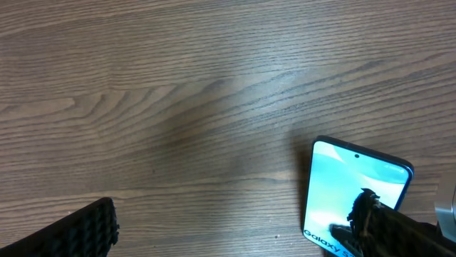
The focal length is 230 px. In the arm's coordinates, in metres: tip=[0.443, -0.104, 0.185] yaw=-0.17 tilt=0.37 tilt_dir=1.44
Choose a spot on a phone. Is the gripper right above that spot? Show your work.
Phone: at (350, 168)
Spot straight below the gripper: (230, 143)
Error right in the image ≈ 0.107 m
Error up in the image ≈ -0.009 m
Image right, in the arm's axes = (cos(yaw), sin(yaw)) = (cos(-0.17), sin(-0.17)) = (0.986, -0.169)
Image up, in the arm's axes = (-sin(yaw), cos(yaw)) = (0.169, 0.986)
Move = error right · image right + error up · image up = 0.107 · (0.986, -0.169) + (-0.009) · (0.169, 0.986) = (0.104, -0.027) m
New position = tip + move = (0.443, -0.104) + (0.104, -0.027) = (0.547, -0.131) m
Distance to move = √(0.104² + (-0.027)²) = 0.107 m
Lined up (within 0.02 m)? 0.107 ≥ 0.02, so no
